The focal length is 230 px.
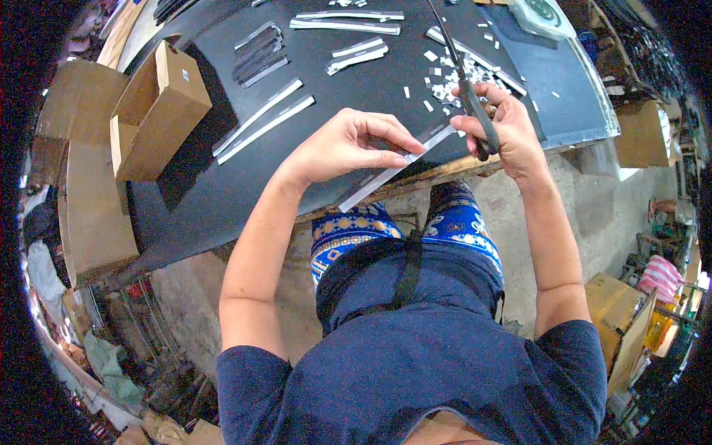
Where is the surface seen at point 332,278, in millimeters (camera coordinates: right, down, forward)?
(-67, 107, 400)

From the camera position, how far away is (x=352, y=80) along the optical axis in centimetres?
31.0

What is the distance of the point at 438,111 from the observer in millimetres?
309

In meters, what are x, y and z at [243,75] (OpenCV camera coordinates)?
(-0.234, -0.270, 0.313)

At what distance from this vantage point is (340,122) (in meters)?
0.206

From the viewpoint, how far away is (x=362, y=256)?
402 mm

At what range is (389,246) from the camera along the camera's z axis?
15.92 inches

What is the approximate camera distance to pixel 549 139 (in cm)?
29.3

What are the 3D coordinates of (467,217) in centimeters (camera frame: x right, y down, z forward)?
(20.8, -0.4, 44.9)

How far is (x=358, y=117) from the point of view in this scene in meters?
0.209

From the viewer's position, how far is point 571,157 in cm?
97.8

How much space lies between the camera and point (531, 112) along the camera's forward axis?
11.37 inches
